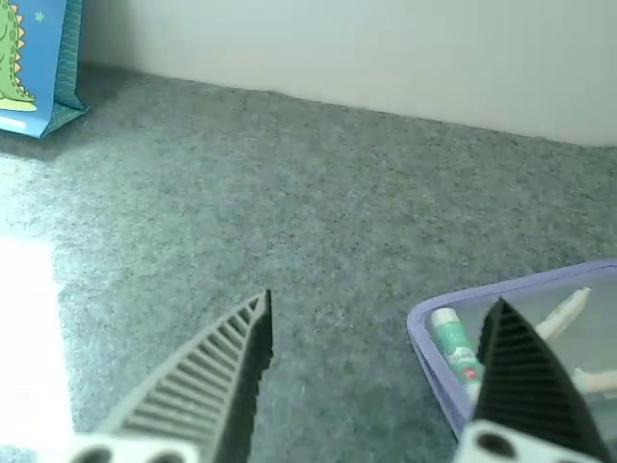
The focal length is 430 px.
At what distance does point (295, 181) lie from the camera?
0.420m

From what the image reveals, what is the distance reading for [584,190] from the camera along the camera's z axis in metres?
0.455

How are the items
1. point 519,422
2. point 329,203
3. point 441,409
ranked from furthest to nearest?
1. point 329,203
2. point 441,409
3. point 519,422

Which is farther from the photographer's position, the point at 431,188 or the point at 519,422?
the point at 431,188

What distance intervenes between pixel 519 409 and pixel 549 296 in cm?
31.4

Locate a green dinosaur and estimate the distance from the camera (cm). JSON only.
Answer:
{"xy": [6, 60], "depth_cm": 39.7}

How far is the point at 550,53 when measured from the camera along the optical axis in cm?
45.1

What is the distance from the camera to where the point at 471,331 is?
325 millimetres

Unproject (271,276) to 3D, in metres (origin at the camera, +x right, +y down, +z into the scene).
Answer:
(-0.028, 0.036, 0.342)

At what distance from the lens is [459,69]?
47.6cm

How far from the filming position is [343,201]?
40.9 centimetres

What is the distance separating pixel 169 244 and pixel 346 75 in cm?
28.3

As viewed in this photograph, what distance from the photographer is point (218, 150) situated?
440 millimetres

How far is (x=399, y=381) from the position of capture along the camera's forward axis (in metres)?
0.294

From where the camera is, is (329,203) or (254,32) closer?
(329,203)

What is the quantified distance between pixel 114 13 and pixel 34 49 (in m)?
0.116

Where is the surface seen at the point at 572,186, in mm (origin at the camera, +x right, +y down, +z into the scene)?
(278, -46, 458)

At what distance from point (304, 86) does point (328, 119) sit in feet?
0.172
